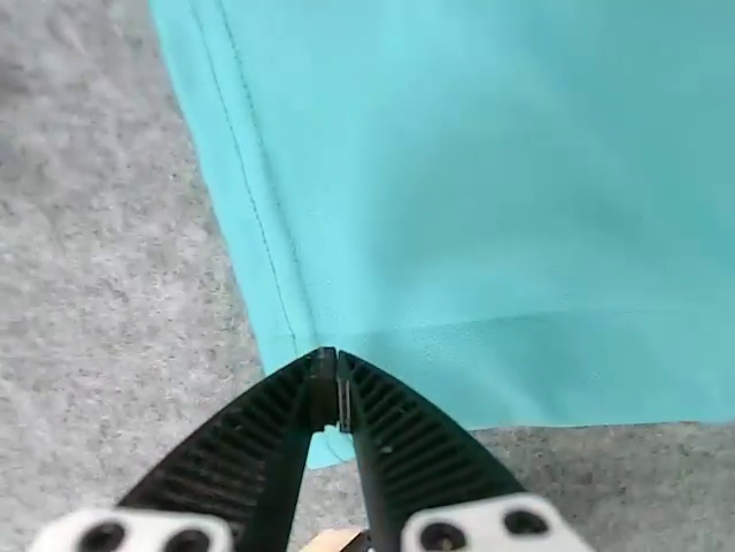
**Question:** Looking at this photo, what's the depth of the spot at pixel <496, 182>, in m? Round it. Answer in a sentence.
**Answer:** The z-distance from the camera to the spot at pixel <496, 182> is 0.15 m.

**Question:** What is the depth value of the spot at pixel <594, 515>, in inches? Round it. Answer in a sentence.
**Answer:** The spot at pixel <594, 515> sits 8 in from the camera.

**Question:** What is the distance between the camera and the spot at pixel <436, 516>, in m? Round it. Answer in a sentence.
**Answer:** The spot at pixel <436, 516> lies at roughly 0.08 m from the camera.

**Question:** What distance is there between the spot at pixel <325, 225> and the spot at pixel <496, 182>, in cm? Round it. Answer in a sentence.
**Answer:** From the spot at pixel <325, 225> to the spot at pixel <496, 182> it is 5 cm.

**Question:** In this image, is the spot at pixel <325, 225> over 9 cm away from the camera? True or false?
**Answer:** True.

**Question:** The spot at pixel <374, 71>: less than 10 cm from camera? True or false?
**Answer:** False.

